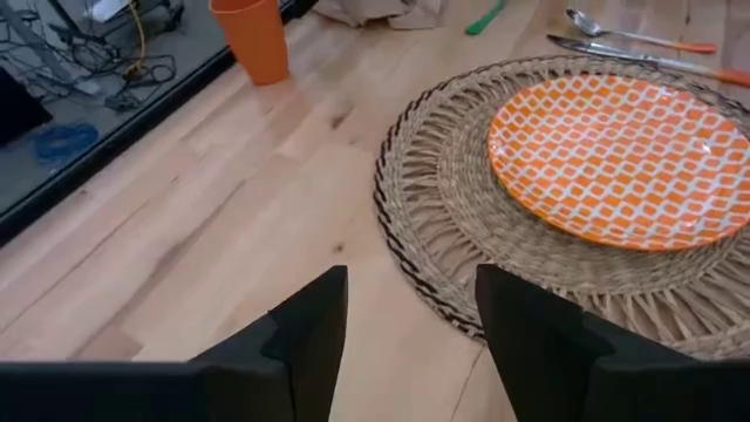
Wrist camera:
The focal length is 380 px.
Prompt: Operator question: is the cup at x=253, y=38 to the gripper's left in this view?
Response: yes

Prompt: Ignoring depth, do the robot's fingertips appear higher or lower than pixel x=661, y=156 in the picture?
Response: lower

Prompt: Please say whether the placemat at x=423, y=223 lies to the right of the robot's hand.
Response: yes

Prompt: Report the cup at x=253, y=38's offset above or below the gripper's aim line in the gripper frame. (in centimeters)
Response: up: 10.1

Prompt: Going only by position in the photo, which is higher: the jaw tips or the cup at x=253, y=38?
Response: the cup at x=253, y=38

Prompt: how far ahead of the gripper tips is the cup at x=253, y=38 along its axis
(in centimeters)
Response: 40.6

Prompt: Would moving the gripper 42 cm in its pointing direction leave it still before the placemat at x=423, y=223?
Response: no

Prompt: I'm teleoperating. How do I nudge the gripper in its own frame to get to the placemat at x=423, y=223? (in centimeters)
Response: right: 2.9, down: 6.6, forward: 21.5

